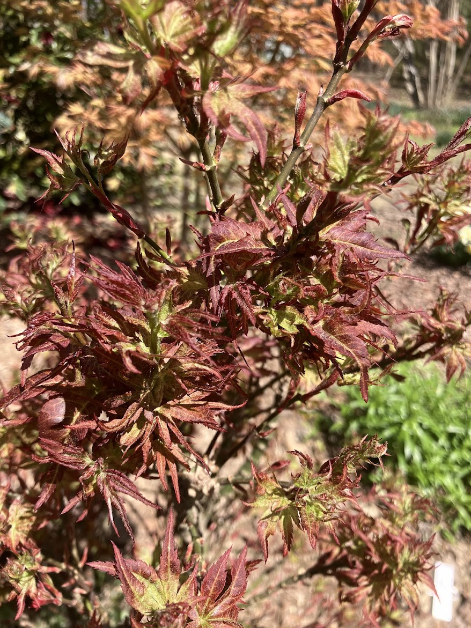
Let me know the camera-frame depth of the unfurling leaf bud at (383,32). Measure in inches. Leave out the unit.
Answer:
12.1
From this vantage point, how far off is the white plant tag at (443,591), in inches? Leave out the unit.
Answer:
26.9
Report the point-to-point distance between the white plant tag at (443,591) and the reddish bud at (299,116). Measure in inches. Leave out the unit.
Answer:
24.8
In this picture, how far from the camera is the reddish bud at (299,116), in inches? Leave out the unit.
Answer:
12.0
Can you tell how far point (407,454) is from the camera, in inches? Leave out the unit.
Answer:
36.6
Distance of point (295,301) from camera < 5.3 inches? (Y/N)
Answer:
N
